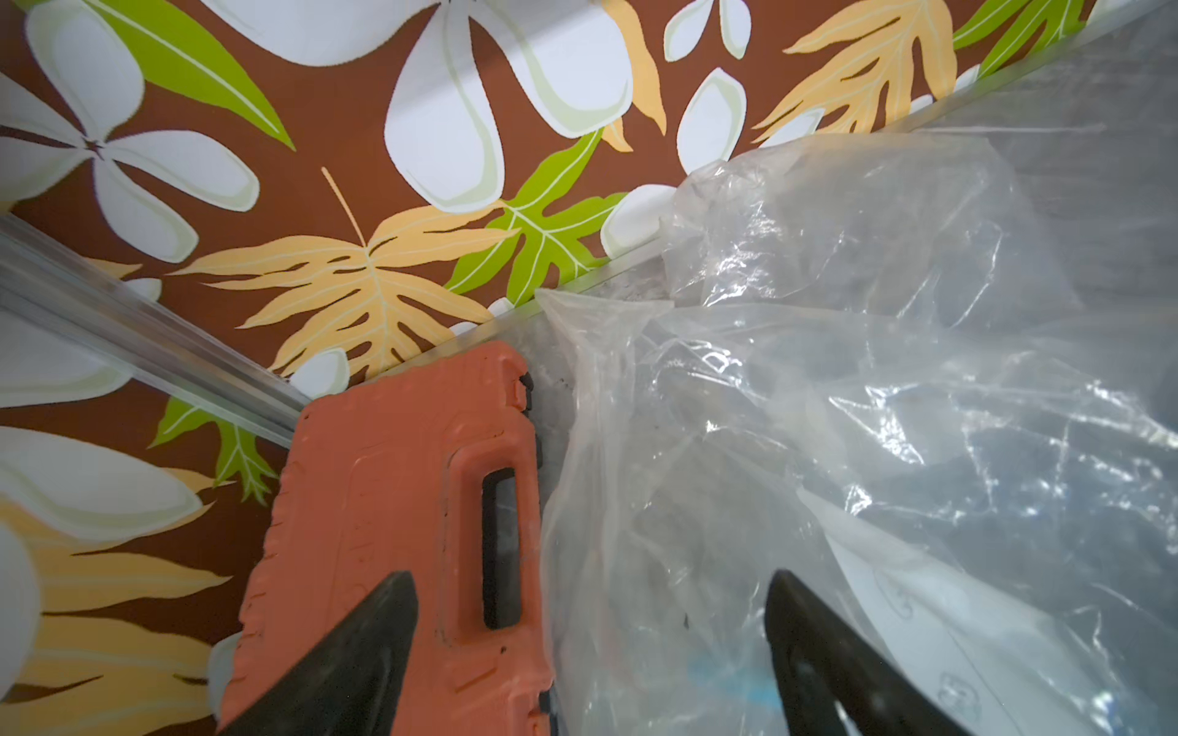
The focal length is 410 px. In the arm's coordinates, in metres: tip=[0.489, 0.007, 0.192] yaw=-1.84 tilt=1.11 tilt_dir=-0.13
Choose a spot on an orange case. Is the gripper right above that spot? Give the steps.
Orange case: pixel (381, 478)
Where the gripper would land: (660, 638)
Error right in the picture ~ -0.177 m
Error up in the picture ~ 0.089 m
Picture right, in the arm's axes = (cos(yaw), sin(yaw)) = (cos(-1.84), sin(-1.84)) = (-0.266, -0.964)
Picture up, in the arm's axes = (-sin(yaw), cos(yaw)) = (0.964, -0.266)
Move = error right * picture right + error up * picture up = -0.177 * (-0.266, -0.964) + 0.089 * (0.964, -0.266) = (0.133, 0.147) m
Target = tip + move = (0.489, 0.007) + (0.133, 0.147) = (0.622, 0.154) m
Length of the move = sqrt(0.133**2 + 0.147**2) = 0.198 m
Lined up (within 0.02 m)? 0.198 >= 0.02, so no
